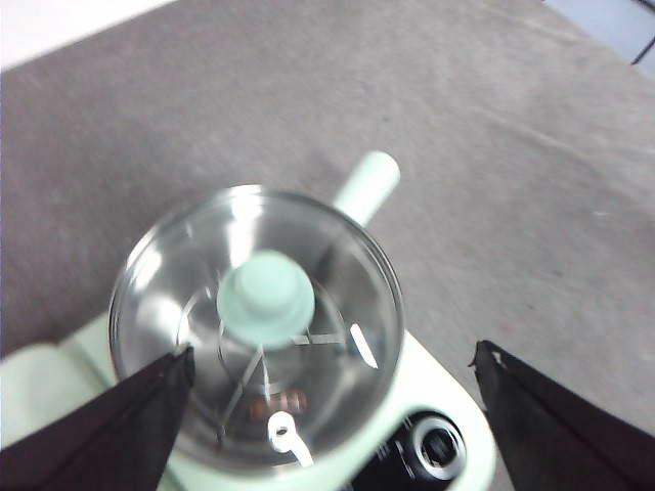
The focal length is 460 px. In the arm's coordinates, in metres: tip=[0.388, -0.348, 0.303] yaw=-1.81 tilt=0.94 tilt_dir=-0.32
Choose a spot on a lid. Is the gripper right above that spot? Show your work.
Lid: at (280, 292)
Where the gripper would land: (309, 447)
Offset right in the image ≈ -0.018 m
Offset up in the image ≈ 0.061 m
Image right, in the arm's axes = (cos(yaw), sin(yaw)) = (cos(-1.81), sin(-1.81)) = (-0.237, -0.972)
Image up, in the arm's axes = (-sin(yaw), cos(yaw)) = (0.972, -0.237)
Move = offset right * image right + offset up * image up = -0.018 * (-0.237, -0.972) + 0.061 * (0.972, -0.237) = (0.064, 0.003) m
Target = tip + move = (0.388, -0.348) + (0.064, 0.003) = (0.452, -0.345) m
Distance to move = sqrt(0.064^2 + 0.003^2) = 0.064 m
Lined up (within 0.02 m)? 0.064 >= 0.02, so no
